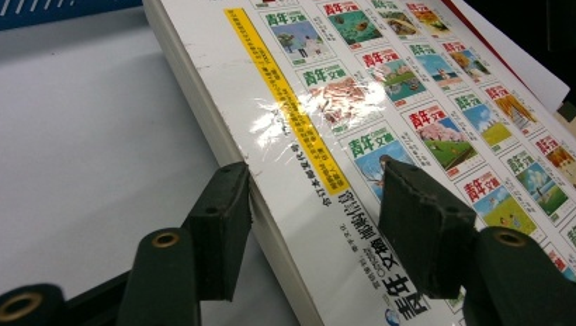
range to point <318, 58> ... 146 millimetres
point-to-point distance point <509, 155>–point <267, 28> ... 145 millimetres
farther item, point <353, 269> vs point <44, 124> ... point <44, 124>
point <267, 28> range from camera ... 143 millimetres
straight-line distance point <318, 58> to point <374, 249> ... 93 millimetres
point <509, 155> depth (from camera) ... 164 millimetres
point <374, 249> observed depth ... 97 millimetres
